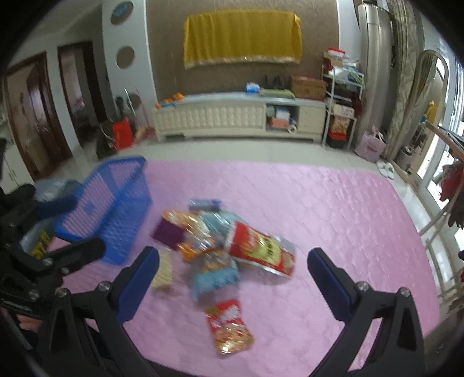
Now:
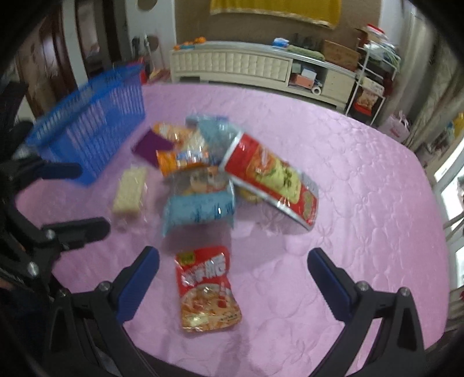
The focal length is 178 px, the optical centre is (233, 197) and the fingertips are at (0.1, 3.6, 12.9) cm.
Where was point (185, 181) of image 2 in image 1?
[202, 262]
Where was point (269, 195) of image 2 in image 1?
[259, 263]
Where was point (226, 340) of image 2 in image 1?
[247, 356]
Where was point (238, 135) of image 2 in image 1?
[231, 226]
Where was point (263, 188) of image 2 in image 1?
[254, 259]
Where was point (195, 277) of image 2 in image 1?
[220, 321]
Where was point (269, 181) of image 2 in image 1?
[257, 255]
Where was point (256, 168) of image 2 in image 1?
[247, 248]
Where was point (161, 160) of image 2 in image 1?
[181, 249]
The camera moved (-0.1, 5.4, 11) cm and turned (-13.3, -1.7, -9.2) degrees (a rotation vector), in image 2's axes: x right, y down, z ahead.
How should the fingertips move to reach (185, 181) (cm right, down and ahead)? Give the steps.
Same point in image 1: (202, 262)
Lens distortion: too large to triangulate
Depth ≈ 20.5 cm
Right of the camera ≈ -5.7 cm
Down from the camera ≈ -1.9 cm
Offset = (right, down, depth) − fingertips = (-5.7, -1.9, 20.5) − (0.1, 3.6, 12.9) = (-5.8, -5.5, 7.6) cm
Between the fingers? no
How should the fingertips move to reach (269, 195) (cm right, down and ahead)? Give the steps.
Same point in image 1: (259, 263)
Lens distortion: too large to triangulate
Depth ≈ 20.2 cm
Right of the camera = (x − centre x) × depth / focal length = (269 − 233) × 20.2 / 178 = 4.1 cm
Down from the camera = (y − centre y) × depth / focal length = (195 − 197) × 20.2 / 178 = -0.2 cm
Offset = (right, down, depth) − fingertips = (4.1, -0.2, 20.2) − (0.1, 3.6, 12.9) = (4.0, -3.8, 7.3) cm
Between the fingers? no
